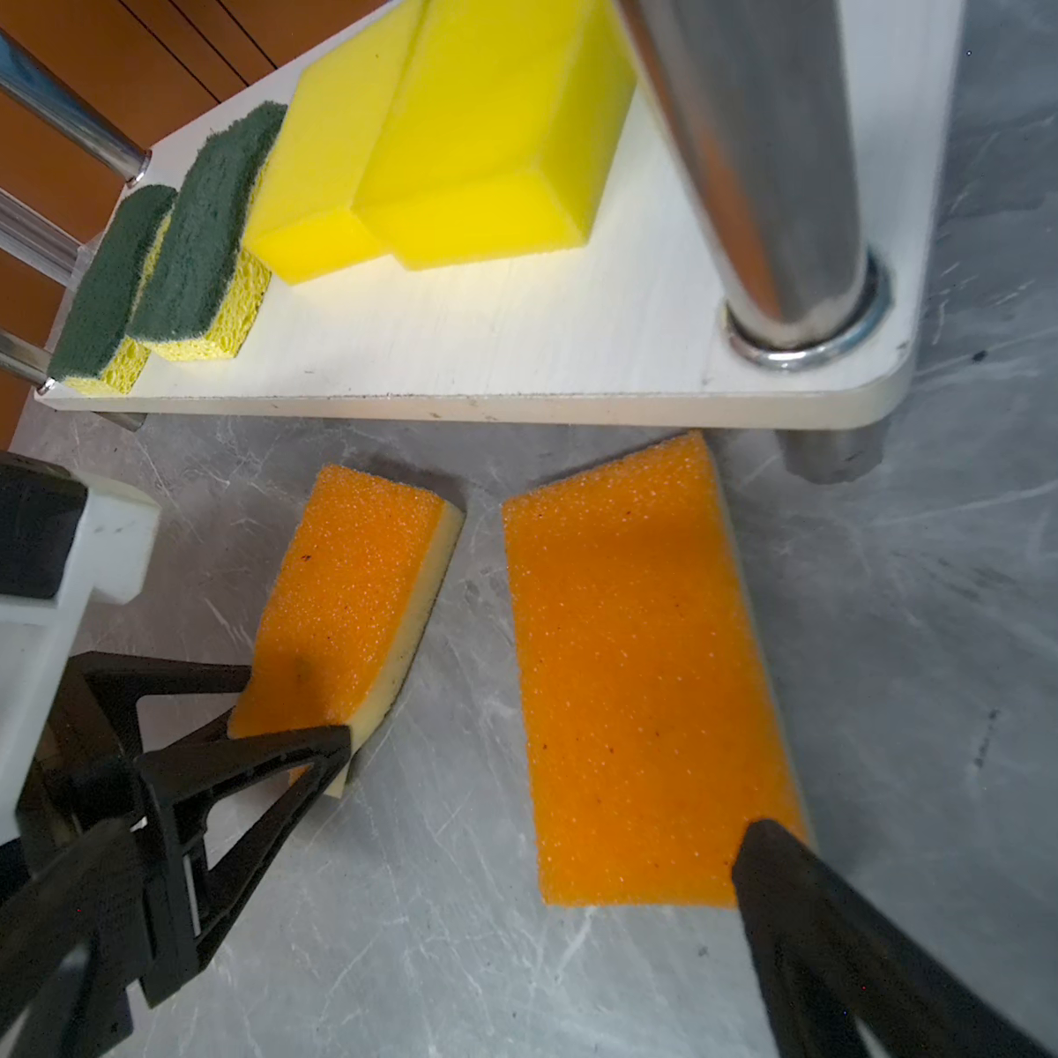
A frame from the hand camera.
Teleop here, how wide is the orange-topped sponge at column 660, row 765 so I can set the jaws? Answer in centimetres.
6.7 cm

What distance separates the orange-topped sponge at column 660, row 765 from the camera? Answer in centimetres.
15.5 cm

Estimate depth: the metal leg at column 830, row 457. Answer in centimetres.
15.8 cm

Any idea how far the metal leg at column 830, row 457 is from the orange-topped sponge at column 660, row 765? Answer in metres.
0.089 m

